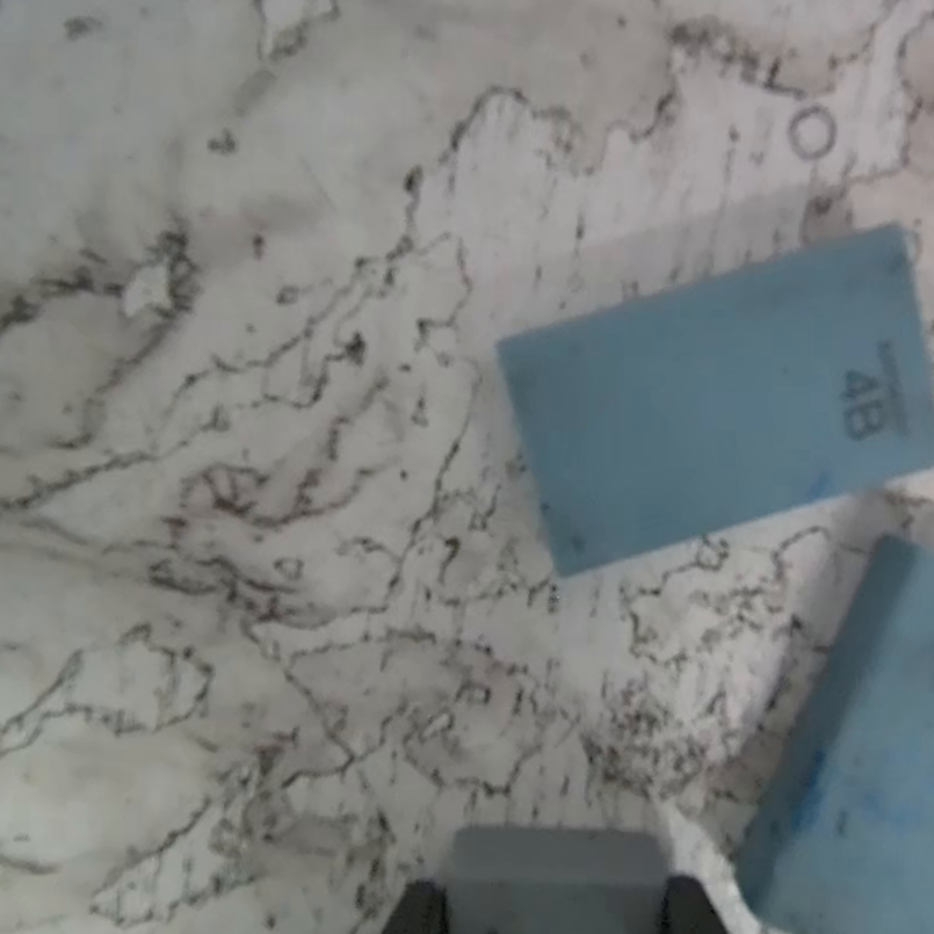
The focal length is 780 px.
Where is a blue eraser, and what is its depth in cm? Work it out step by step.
Position in the image: (725, 403)
Endpoints: (528, 457), (924, 343)
Apparent size = √((924 − 528)² + (457 − 343)²) = 412 px
Physical size ≈ 4.1 cm
Distance = focal length × physical size ÷ apparent size = 780 × 4.1 ÷ 412 = 7.8 cm
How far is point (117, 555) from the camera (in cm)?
8.4
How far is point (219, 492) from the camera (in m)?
0.083
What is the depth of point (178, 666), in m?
0.086
